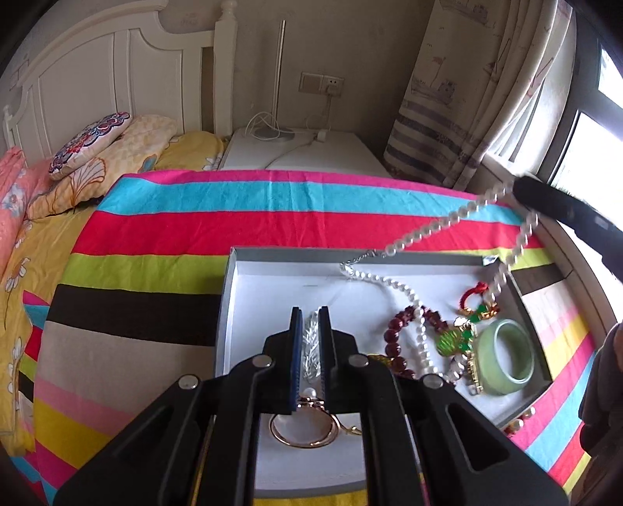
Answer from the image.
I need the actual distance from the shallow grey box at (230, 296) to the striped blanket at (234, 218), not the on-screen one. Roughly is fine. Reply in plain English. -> distance from the shallow grey box at (230, 296) to the striped blanket at (234, 218) is roughly 12 centimetres
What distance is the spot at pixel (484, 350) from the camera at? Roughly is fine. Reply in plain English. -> Along the camera's viewing axis, the spot at pixel (484, 350) is 16 centimetres out.
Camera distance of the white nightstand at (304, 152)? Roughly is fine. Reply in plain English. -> The distance from the camera to the white nightstand at (304, 152) is 73 centimetres.
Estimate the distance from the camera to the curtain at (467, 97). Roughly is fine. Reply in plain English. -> Along the camera's viewing axis, the curtain at (467, 97) is 51 centimetres out.
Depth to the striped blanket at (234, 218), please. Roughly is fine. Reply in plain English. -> In camera coordinates, the striped blanket at (234, 218) has a depth of 25 centimetres.
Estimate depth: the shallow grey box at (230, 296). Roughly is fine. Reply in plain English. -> The camera is separated from the shallow grey box at (230, 296) by 16 centimetres.
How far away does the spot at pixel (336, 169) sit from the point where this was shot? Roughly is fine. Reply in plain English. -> The distance from the camera to the spot at pixel (336, 169) comes out to 68 centimetres.
